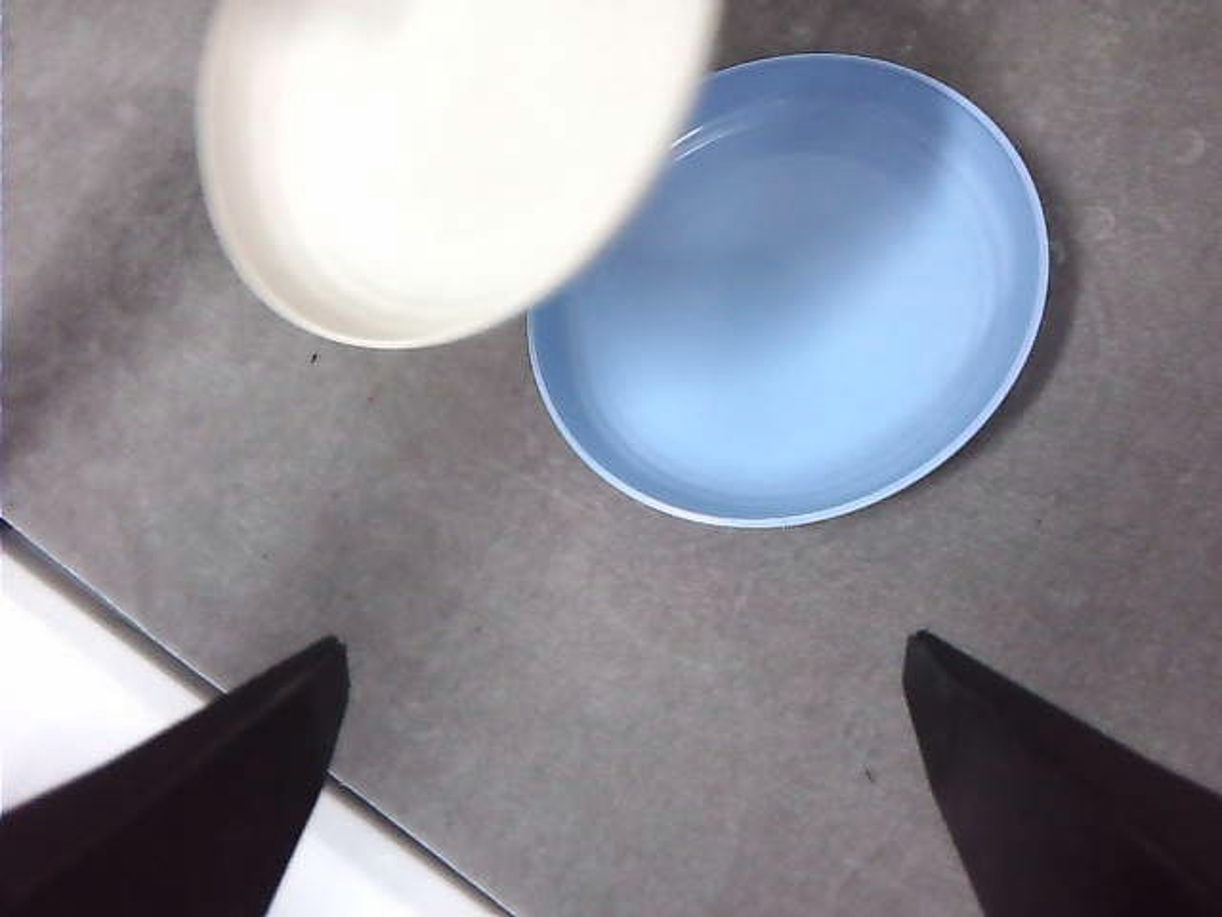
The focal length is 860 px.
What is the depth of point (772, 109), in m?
0.369
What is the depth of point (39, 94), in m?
0.564
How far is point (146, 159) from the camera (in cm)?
51.0
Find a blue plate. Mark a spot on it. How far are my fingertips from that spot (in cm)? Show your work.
Where the fingertips would meet: at (632, 662), depth ≈ 12.3 cm
Blue plate: at (808, 319), depth ≈ 34.6 cm
Forward = object depth - fingertip depth = 34.6 - 12.3 = 22.3 cm
Right of the fingertips ≈ 7.2 cm
Down from the fingertips ≈ -8.4 cm
Straight-line distance = √(forward² + right² + down²) = √(22.3² + 7.2² + (-8.4)²) = 24.9 cm
